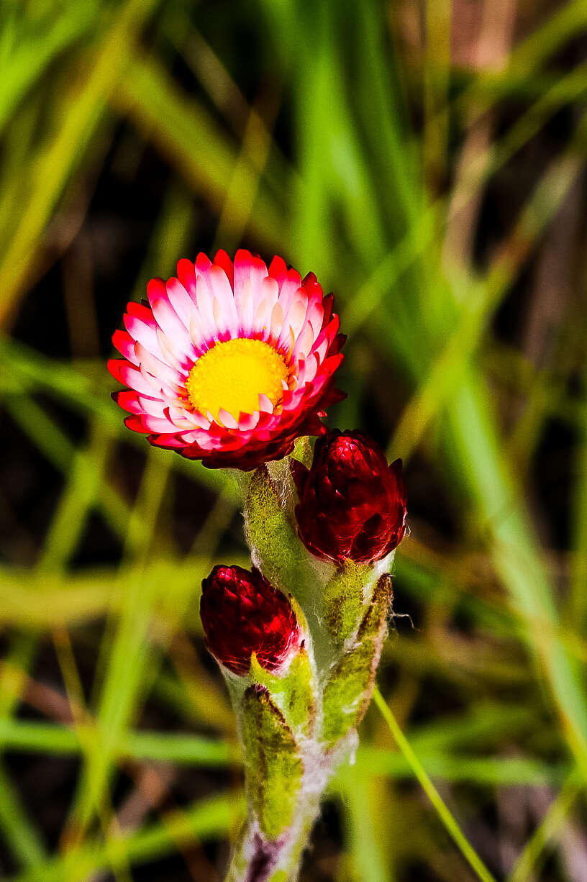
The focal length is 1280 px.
**Question:** please estimate depth for the leaf at pixel (x=270, y=761)
Reply in plain English.
**Answer:** Roughly 6.5 inches.

**Question:** Tell me the width of the leaf at pixel (x=270, y=761) in the real world. Reply in plain English.
**Answer:** My estimate is 0.3 inches.

**Question:** width of the yellow flower center at pixel (x=236, y=378)? Reply in plain English.
**Answer:** Roughly 0.5 inches.

**Question:** For my lab report, what is the width of the red flower bud at pixel (x=349, y=500)? Reply in plain English.
**Answer:** The red flower bud at pixel (x=349, y=500): about 0.5 inches.

